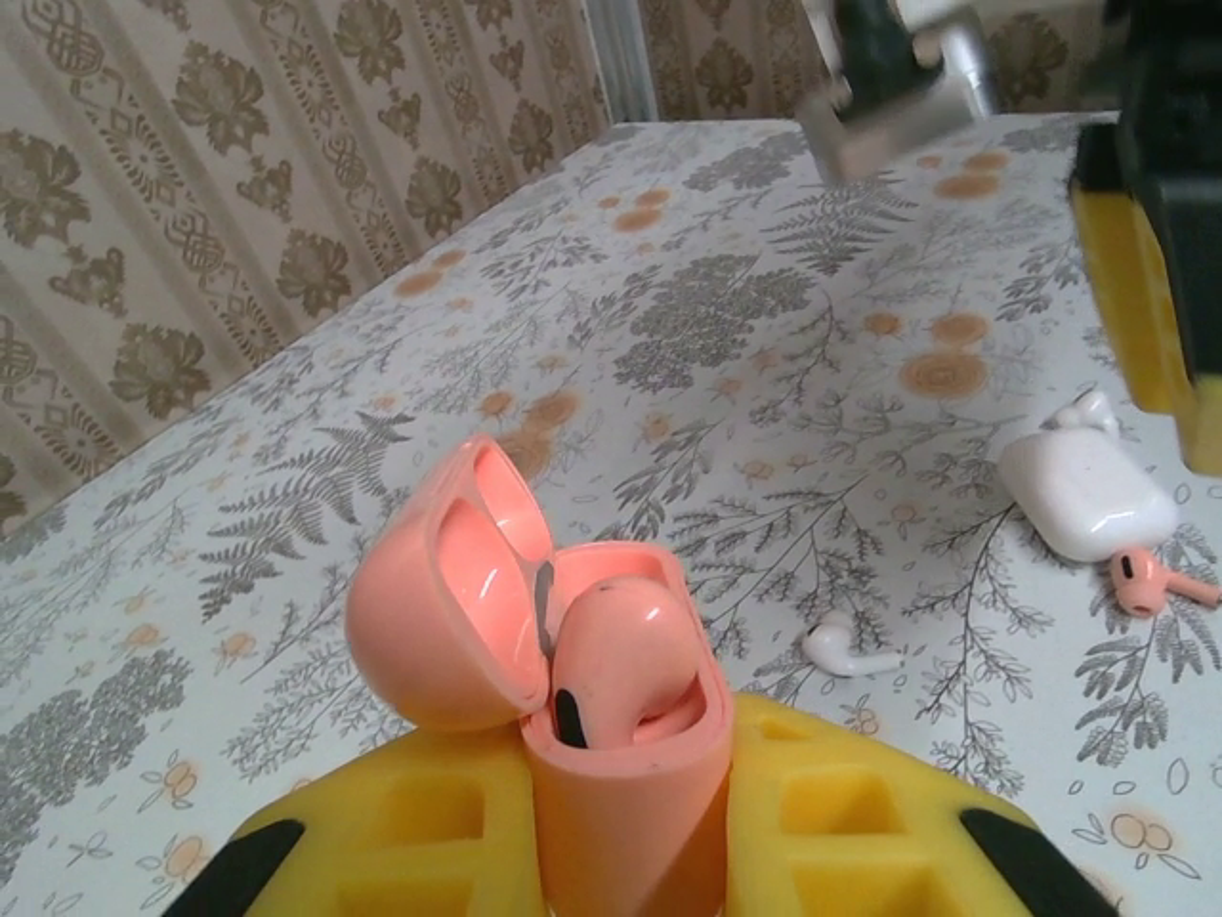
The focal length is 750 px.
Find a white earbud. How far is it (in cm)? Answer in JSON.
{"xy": [835, 650], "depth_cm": 25.0}
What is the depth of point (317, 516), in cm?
39.1
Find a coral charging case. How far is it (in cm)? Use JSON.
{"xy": [621, 765], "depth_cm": 6.5}
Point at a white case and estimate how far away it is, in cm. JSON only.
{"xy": [1085, 488], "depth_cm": 26.5}
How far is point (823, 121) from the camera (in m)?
0.162
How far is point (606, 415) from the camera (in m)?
0.400
